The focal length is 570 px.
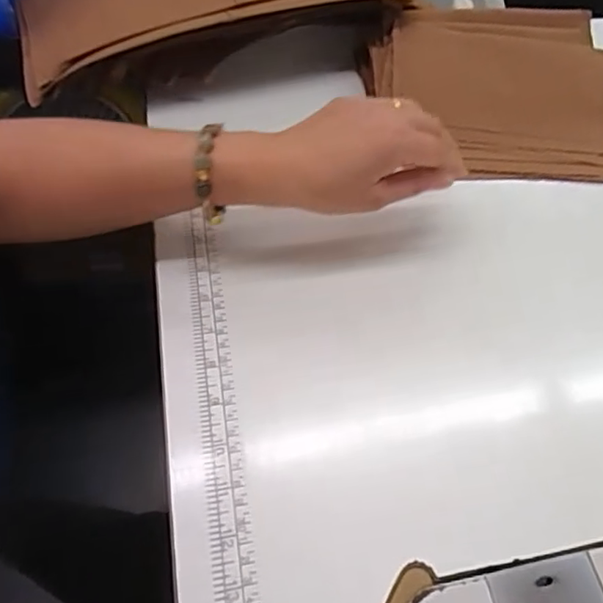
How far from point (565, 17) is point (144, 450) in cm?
82.3

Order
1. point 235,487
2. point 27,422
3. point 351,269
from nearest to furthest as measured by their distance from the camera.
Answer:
point 235,487, point 351,269, point 27,422

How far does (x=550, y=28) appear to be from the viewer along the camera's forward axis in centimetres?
52.7

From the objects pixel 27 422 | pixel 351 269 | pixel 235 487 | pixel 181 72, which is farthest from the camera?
pixel 27 422

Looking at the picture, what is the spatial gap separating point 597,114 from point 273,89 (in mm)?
304

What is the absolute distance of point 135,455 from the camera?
934mm

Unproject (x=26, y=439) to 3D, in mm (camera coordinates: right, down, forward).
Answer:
(-424, 206, 918)

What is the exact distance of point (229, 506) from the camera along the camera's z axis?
339mm

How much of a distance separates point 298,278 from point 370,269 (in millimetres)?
56

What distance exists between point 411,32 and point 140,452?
0.74 meters

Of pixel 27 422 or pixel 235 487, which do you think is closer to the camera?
pixel 235 487

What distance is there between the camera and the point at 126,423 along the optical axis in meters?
0.96

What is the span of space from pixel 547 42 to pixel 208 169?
1.221 feet

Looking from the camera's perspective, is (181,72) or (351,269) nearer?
(351,269)

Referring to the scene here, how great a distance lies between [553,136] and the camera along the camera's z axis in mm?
510

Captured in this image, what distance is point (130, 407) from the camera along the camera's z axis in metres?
0.97

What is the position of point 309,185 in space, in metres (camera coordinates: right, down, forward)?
(0.006, -0.078, 0.373)

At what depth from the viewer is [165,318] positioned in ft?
1.29

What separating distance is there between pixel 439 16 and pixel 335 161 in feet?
0.88

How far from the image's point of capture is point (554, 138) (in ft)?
1.67

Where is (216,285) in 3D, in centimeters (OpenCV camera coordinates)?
(-6.0, -1.3, 41.2)

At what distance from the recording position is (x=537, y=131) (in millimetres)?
511
